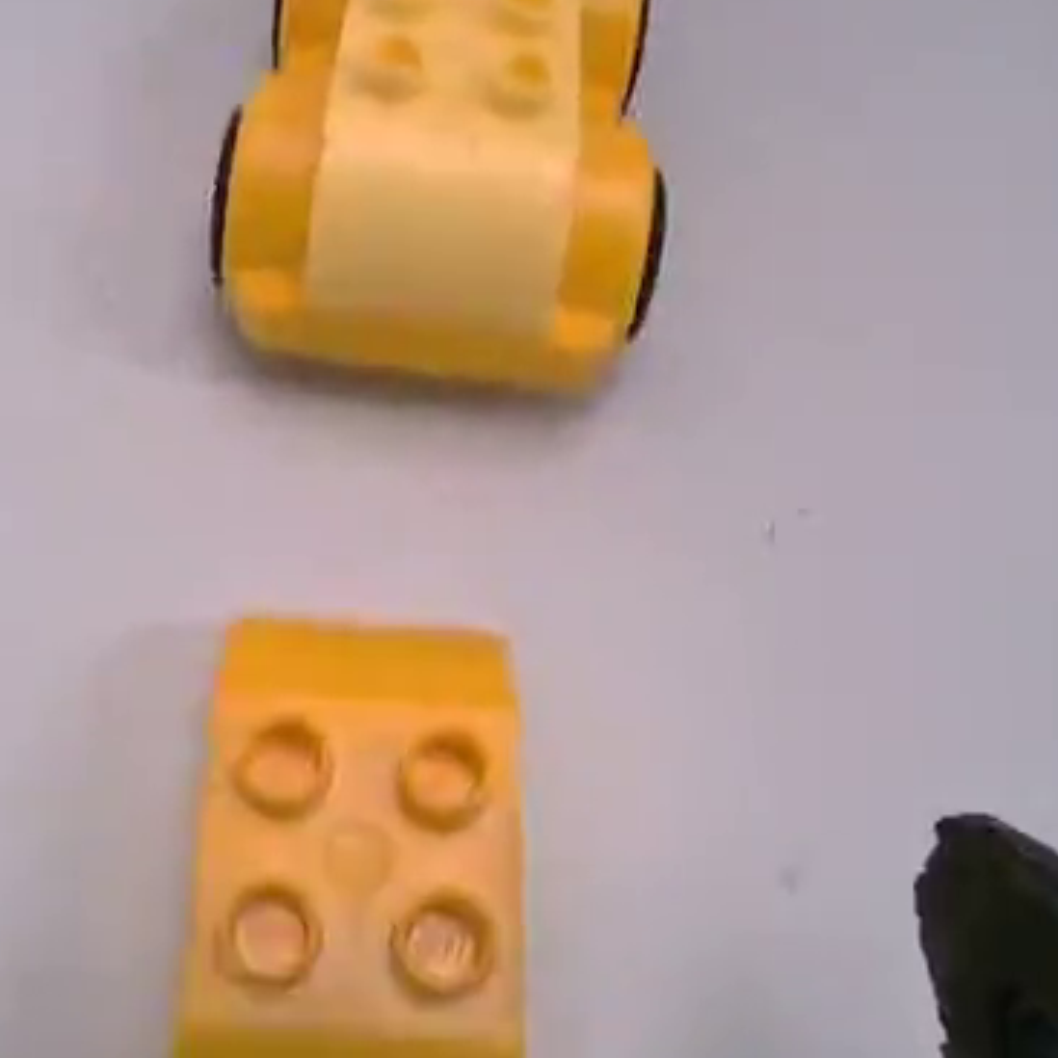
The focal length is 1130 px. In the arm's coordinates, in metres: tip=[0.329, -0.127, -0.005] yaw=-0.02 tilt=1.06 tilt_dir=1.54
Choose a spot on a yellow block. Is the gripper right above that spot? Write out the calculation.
Yellow block: at (354, 955)
Where the gripper would land: (388, 918)
Offset right in the picture ≈ -0.003 m
Offset up in the picture ≈ -0.003 m
Picture right, in the arm's axes = (cos(yaw), sin(yaw)) = (cos(-0.02), sin(-0.02)) = (1.000, -0.020)
Picture up, in the arm's axes = (-sin(yaw), cos(yaw)) = (0.020, 1.000)
Move = offset right * picture right + offset up * picture up = -0.003 * (1.000, -0.020) + (-0.003) * (0.020, 1.000) = (-0.003, -0.003) m
Target = tip + move = (0.329, -0.127) + (-0.003, -0.003) = (0.326, -0.130) m
Distance to move = sqrt((-0.003)^2 + (-0.003)^2) = 0.004 m
Lined up (within 0.02 m)? 0.004 < 0.02, so yes
